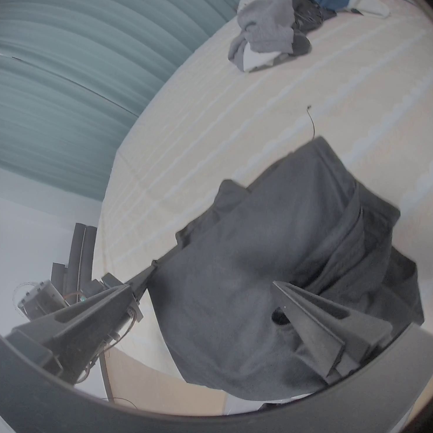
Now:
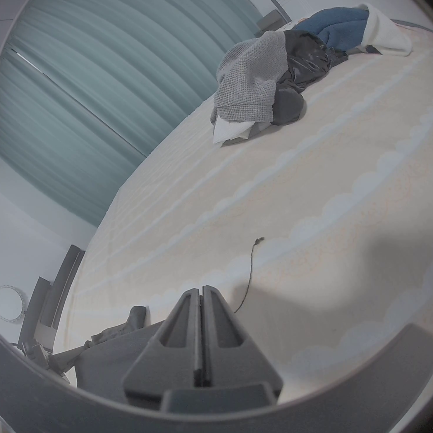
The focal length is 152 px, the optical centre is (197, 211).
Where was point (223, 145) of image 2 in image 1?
[251, 71]
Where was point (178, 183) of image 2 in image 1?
[215, 105]
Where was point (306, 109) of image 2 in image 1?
[311, 47]
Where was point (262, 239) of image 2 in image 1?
[311, 105]
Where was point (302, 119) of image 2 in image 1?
[310, 53]
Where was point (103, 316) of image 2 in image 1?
[167, 229]
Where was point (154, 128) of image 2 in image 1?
[144, 87]
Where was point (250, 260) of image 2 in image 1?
[308, 116]
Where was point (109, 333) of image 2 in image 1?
[197, 220]
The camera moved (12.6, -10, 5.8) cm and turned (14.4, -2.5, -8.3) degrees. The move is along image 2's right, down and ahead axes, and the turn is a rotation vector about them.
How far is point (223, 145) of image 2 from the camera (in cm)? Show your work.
Same point in image 1: (251, 71)
Lens distortion: too large to triangulate
Estimated depth ≈ 26.2 cm
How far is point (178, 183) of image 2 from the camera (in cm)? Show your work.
Same point in image 1: (215, 105)
Lens distortion: too large to triangulate
Estimated depth ≈ 30.7 cm
